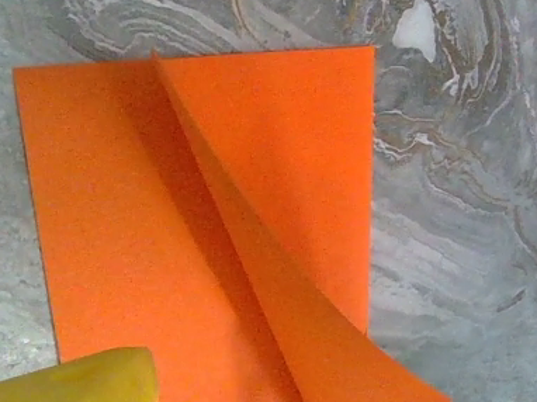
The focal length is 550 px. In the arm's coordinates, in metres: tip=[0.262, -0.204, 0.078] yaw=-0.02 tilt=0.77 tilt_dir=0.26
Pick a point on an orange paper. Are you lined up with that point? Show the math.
Orange paper: pixel (201, 184)
Spot straight below the gripper: (176, 264)
Gap right in the image ≈ 0.008 m
Gap up in the image ≈ 0.019 m
Image right, in the arm's axes = (cos(yaw), sin(yaw)) = (cos(-0.02), sin(-0.02)) = (1.000, -0.020)
Image up, in the arm's axes = (-sin(yaw), cos(yaw)) = (0.020, 1.000)
Move = gap right * image right + gap up * image up = 0.008 * (1.000, -0.020) + 0.019 * (0.020, 1.000) = (0.008, 0.019) m
Target = tip + move = (0.262, -0.204) + (0.008, 0.019) = (0.270, -0.185) m
Length of the move = sqrt(0.008^2 + 0.019^2) = 0.021 m
Lined up (within 0.02 m)? 0.021 >= 0.02, so no
